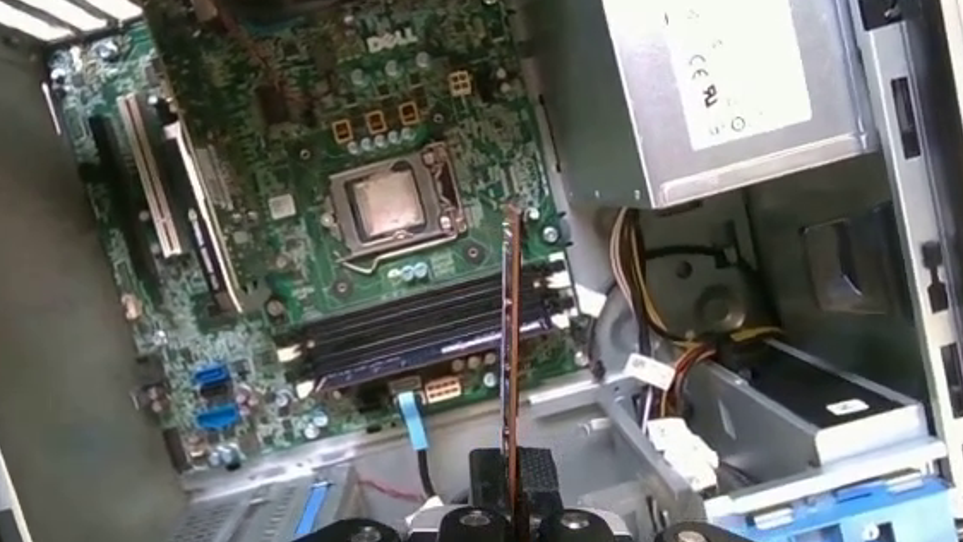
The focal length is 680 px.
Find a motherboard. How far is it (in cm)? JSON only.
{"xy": [304, 182], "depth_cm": 36.7}
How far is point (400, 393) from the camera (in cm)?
36.0
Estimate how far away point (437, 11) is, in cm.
35.3
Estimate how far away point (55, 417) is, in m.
0.294
